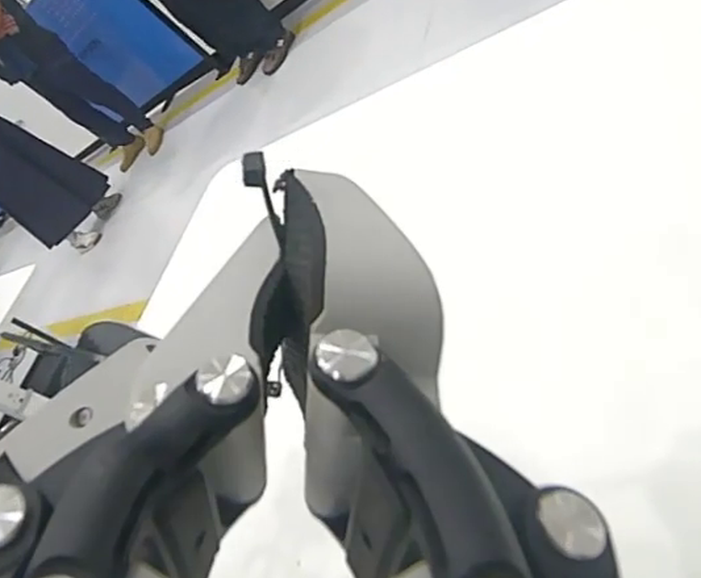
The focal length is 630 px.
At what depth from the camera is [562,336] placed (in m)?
0.29

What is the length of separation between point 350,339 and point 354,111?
491mm

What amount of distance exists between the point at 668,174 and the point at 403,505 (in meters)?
0.28

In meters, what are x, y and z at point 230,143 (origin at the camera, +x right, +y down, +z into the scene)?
(-0.502, -0.639, 2.497)

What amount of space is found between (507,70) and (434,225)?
135mm

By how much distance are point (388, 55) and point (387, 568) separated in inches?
80.96

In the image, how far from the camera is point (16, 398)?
1.48 metres

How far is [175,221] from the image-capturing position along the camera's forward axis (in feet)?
8.20

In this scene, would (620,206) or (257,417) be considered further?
(620,206)

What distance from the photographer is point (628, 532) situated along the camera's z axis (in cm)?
23.8

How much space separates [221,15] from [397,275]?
105.66 inches

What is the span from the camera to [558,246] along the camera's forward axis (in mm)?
321

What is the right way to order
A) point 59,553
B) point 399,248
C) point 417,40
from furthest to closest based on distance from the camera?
1. point 417,40
2. point 399,248
3. point 59,553

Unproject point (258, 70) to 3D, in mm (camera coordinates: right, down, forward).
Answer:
(-423, -1057, 2728)

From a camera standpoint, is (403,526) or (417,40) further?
(417,40)

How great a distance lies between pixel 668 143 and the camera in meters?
0.31

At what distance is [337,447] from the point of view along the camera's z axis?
0.282 feet

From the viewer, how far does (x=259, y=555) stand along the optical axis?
0.35m

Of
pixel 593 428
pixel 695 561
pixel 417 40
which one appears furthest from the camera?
pixel 417 40

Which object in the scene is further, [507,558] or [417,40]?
[417,40]

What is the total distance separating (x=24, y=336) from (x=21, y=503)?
268.4cm

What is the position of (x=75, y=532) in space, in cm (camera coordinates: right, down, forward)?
(-3.1, 2.7, 6.8)

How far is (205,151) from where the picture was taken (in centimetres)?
265.2
